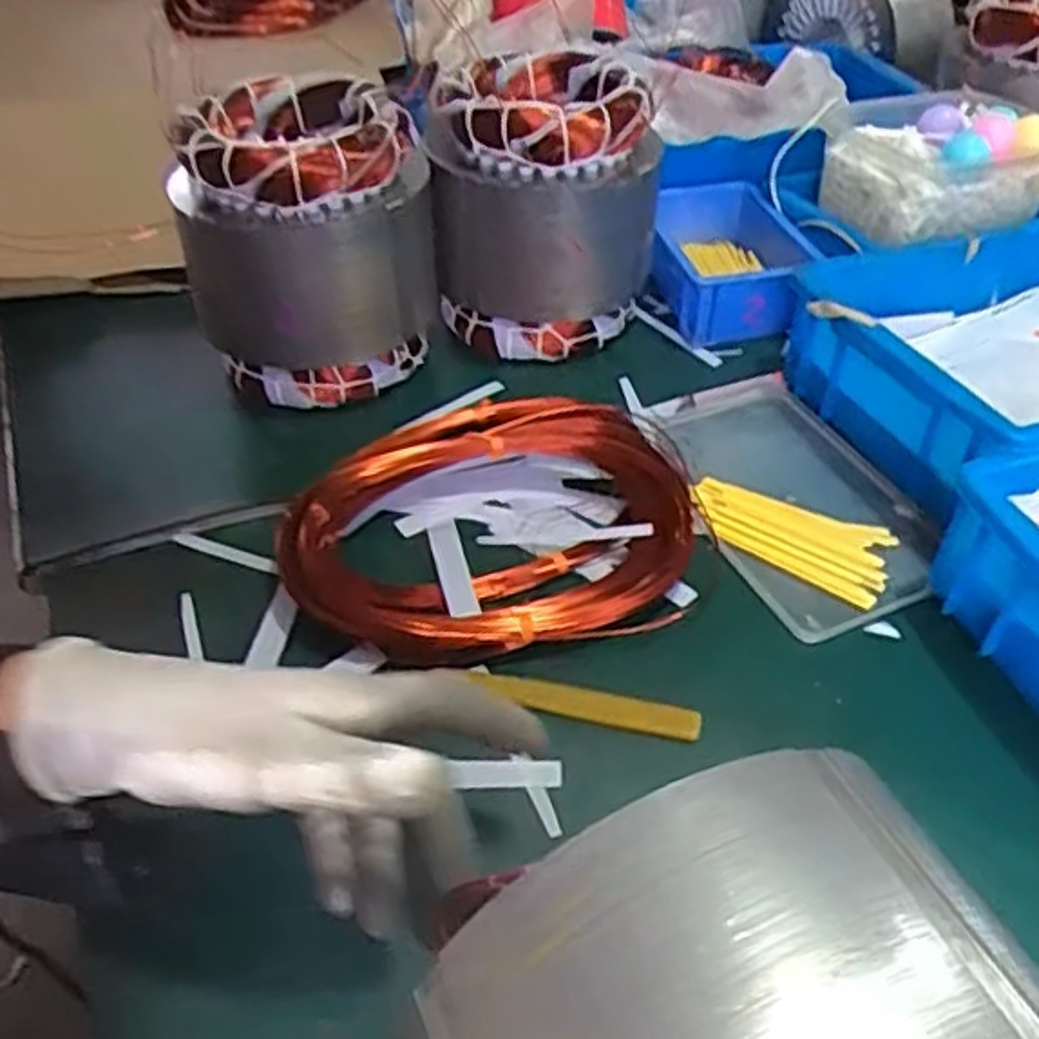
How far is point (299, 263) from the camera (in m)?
0.561
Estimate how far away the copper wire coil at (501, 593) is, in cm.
55.9
